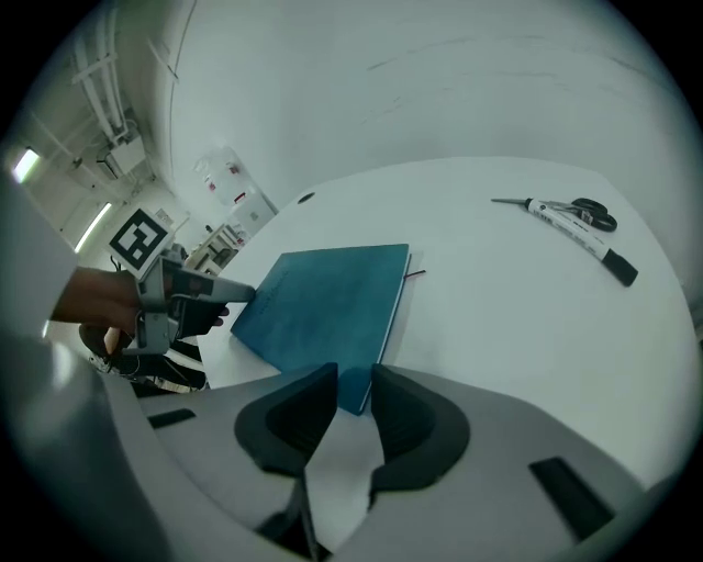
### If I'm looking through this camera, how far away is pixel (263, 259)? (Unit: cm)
About 33.5 centimeters

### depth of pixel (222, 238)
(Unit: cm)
About 317.5 centimeters

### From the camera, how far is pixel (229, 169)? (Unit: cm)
About 94.4 centimeters

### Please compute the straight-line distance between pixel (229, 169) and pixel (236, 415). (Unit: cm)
About 156.7 centimeters

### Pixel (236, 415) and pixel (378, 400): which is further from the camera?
Pixel (378, 400)

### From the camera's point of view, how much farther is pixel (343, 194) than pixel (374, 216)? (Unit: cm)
About 13.0 centimeters

